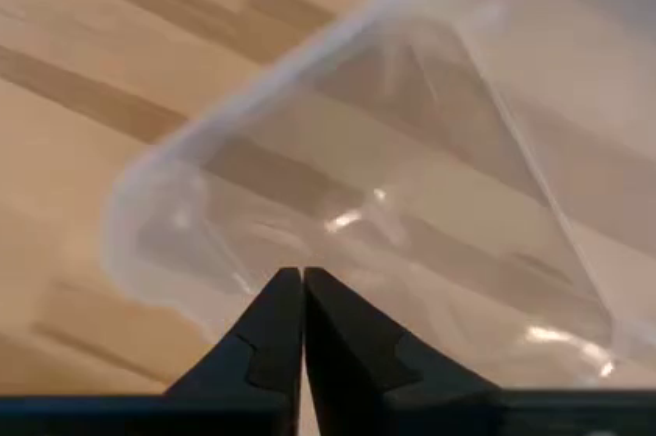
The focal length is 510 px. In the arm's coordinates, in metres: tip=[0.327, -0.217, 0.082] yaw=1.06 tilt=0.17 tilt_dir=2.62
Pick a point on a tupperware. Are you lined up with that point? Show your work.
Tupperware: pixel (421, 154)
Where the gripper would land: (283, 203)
Gap right in the picture ≈ 0.056 m
Gap up in the picture ≈ 0.019 m
Picture right, in the arm's axes = (cos(yaw), sin(yaw)) = (cos(1.06), sin(1.06)) = (0.489, 0.872)
Picture up, in the arm's axes = (-sin(yaw), cos(yaw)) = (-0.872, 0.489)
Move = gap right × picture right + gap up × picture up = 0.056 × (0.489, 0.872) + 0.019 × (-0.872, 0.489) = (0.011, 0.058) m
New position = tip + move = (0.327, -0.217) + (0.011, 0.058) = (0.338, -0.159) m
Distance to move = √(0.011² + 0.058²) = 0.059 m
Lined up (within 0.02 m)? 0.059 ≥ 0.02, so no
